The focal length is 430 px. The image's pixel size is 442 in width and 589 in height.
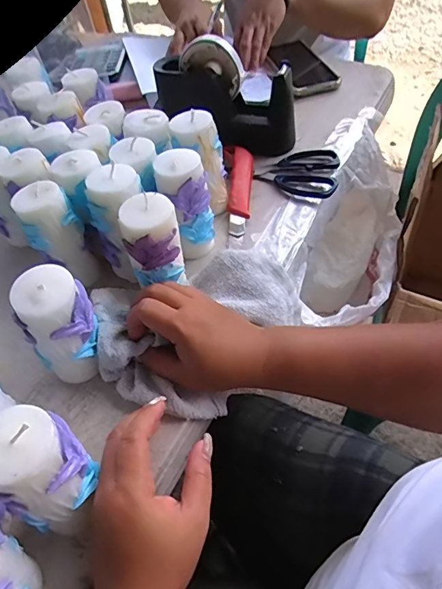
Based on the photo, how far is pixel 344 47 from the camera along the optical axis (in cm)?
100.5

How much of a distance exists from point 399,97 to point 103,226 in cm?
204.9

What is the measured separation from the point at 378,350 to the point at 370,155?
37.6 cm

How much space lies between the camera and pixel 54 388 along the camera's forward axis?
15.17 inches

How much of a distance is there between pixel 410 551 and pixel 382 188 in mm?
512

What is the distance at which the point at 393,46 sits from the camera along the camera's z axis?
2.34 m

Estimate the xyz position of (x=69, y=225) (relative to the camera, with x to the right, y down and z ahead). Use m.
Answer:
(-0.146, -0.067, 0.410)

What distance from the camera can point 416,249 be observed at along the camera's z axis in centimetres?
79.3

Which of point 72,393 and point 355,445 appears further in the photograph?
point 355,445

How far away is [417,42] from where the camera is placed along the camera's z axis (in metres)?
2.36

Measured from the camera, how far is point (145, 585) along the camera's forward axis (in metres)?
0.25

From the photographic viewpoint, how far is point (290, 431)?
0.50m

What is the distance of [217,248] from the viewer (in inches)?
18.81

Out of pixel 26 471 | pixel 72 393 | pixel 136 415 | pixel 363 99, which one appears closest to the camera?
pixel 26 471

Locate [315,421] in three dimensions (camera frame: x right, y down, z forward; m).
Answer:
(0.112, 0.151, 0.506)

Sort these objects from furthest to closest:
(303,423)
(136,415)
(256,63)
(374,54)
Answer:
(374,54) → (256,63) → (303,423) → (136,415)

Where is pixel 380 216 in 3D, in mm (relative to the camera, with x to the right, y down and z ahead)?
(241, -118, 645)

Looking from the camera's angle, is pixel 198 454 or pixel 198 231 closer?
pixel 198 454

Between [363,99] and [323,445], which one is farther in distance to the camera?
[363,99]

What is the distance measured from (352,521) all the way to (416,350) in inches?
7.69

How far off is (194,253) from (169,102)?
0.781 feet

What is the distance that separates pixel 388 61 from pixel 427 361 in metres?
2.39

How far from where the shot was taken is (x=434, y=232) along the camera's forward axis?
0.76 meters
